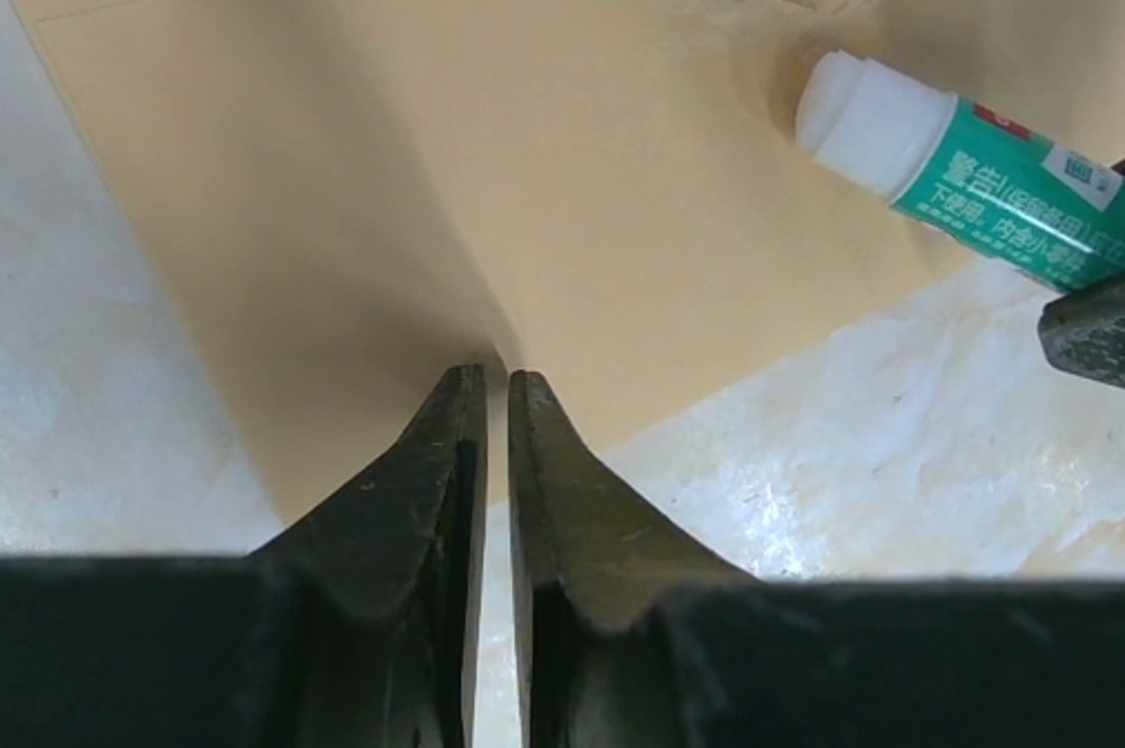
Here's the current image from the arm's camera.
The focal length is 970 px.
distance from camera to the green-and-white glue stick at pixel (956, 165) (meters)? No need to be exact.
0.14 meters
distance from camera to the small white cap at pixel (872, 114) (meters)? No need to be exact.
0.14 meters
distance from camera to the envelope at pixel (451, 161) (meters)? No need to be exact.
0.14 meters
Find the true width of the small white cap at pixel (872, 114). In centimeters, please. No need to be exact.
2 centimeters
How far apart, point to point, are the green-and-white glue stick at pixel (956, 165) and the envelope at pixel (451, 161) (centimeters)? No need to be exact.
7 centimeters
